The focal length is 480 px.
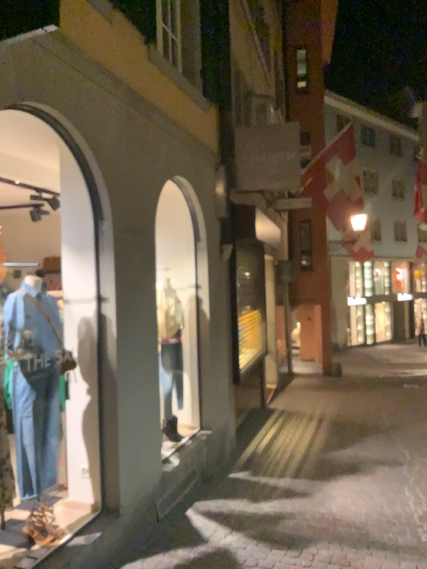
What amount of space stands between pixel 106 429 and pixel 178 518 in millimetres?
1087

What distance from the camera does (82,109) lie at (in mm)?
3039

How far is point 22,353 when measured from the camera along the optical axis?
2740mm

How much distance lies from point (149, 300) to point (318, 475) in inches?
104

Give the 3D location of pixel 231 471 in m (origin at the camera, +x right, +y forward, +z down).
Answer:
(0.19, 4.85, 1.95)

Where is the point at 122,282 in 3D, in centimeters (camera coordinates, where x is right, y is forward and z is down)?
(-64, 341, 3)

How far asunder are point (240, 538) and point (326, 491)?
127 cm

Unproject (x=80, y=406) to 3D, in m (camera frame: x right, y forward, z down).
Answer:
(-0.94, 3.40, 0.91)

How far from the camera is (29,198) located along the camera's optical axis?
4.17 m

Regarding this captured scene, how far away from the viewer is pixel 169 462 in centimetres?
423

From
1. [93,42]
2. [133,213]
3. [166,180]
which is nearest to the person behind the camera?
[93,42]

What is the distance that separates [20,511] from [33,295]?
4.22ft

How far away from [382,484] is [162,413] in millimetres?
2295

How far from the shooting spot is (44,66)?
266 centimetres

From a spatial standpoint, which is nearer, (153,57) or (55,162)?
(55,162)

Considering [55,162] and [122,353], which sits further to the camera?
[55,162]

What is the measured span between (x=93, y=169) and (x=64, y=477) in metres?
2.17

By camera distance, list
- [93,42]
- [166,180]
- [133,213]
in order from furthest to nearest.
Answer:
1. [166,180]
2. [133,213]
3. [93,42]

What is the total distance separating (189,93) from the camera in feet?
16.1

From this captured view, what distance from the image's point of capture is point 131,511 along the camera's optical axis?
3.43 m

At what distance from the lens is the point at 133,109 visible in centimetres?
367

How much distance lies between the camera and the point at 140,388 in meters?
3.58

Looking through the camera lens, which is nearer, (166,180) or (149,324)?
(149,324)
